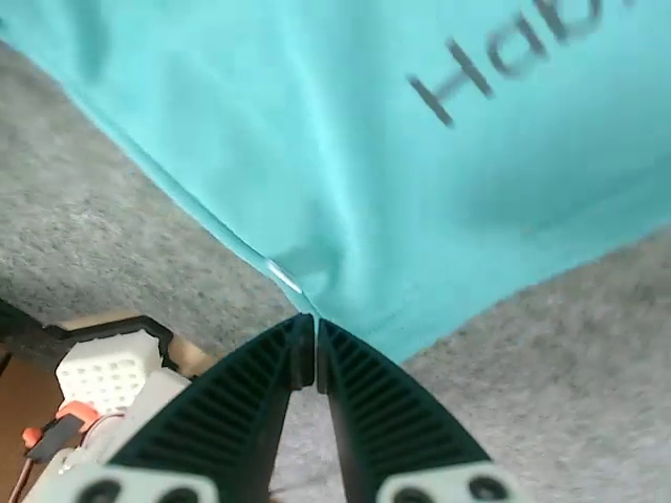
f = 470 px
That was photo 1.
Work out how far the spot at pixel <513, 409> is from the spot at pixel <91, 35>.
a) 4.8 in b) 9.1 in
b
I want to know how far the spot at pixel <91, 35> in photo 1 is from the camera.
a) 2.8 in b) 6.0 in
b
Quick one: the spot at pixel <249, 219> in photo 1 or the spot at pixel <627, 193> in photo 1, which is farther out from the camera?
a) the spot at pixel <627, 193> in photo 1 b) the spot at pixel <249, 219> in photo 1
b
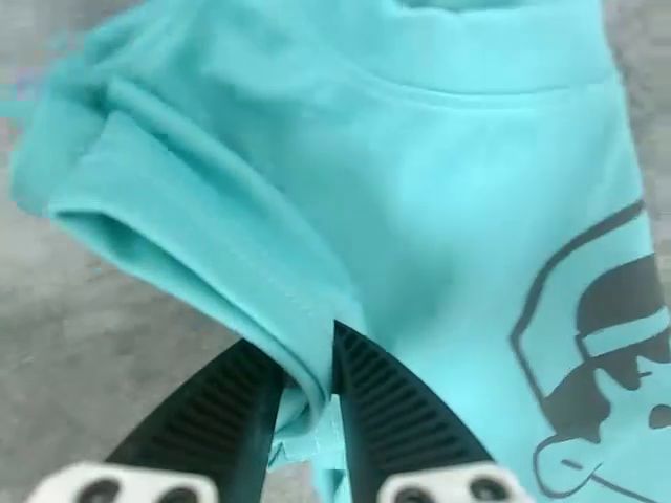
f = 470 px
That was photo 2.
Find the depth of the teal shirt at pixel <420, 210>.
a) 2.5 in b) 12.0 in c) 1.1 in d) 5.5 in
d
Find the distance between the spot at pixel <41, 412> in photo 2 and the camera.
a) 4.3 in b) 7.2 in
b
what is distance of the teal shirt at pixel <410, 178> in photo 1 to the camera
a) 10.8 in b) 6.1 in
b
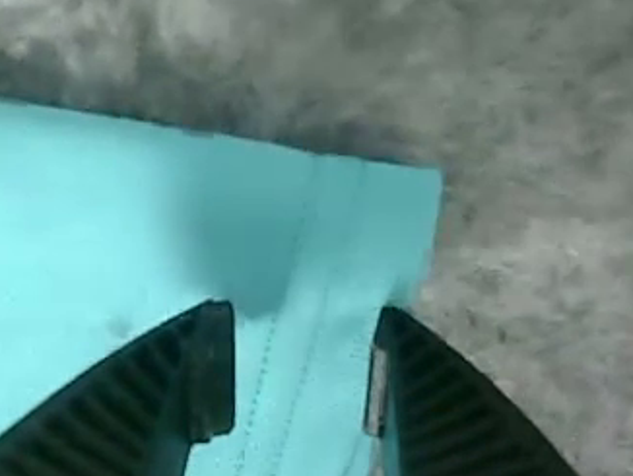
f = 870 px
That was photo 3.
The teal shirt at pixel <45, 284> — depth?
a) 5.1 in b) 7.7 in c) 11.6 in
a
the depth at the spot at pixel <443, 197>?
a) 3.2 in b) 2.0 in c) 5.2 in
c
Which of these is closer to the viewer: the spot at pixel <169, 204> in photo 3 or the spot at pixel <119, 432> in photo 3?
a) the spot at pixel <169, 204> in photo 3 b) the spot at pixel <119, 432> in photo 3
b
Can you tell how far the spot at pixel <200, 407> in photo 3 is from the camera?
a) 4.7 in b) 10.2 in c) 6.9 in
a
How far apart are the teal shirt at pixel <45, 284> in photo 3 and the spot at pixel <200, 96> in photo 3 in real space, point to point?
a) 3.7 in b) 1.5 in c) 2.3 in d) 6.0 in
b
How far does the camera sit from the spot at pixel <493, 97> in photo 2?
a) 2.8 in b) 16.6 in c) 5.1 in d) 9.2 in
c
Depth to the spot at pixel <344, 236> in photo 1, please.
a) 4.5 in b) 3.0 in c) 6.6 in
c
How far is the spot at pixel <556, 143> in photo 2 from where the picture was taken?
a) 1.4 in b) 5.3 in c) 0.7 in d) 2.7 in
b
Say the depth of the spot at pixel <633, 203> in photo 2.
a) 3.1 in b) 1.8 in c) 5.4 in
c
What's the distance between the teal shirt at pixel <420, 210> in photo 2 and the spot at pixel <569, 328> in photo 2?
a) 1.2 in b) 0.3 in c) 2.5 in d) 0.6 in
c
